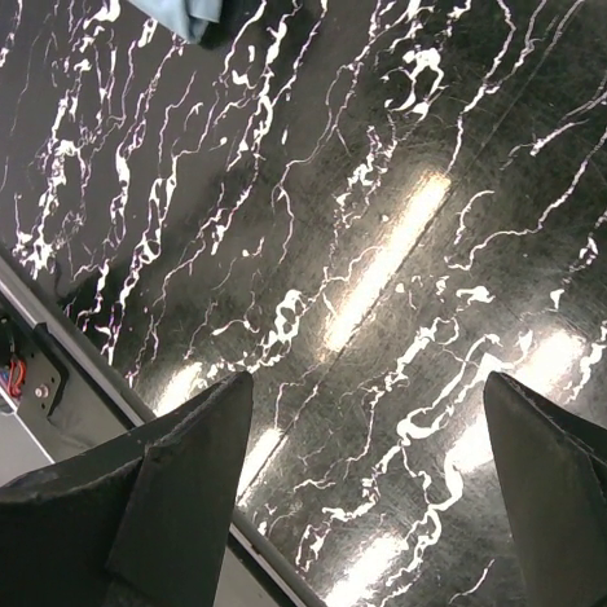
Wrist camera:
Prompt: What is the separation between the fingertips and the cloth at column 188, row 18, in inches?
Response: Approximately 14 in.

